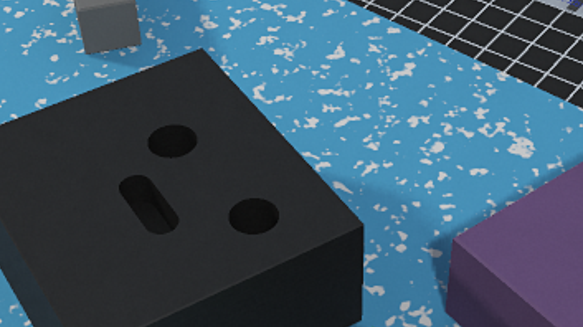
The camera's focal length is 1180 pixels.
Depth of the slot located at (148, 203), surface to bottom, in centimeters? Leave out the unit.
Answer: 1.2
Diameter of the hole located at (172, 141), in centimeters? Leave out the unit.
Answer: 1.6
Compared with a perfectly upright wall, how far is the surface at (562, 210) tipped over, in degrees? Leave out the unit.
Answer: 90
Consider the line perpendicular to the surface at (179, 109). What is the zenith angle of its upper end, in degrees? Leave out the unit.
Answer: 0
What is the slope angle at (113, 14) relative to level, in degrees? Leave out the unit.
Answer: 88
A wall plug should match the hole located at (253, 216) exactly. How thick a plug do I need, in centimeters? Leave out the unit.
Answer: 1.5
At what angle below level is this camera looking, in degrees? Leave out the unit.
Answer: 43
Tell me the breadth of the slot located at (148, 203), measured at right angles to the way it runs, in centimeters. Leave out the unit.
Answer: 1.0
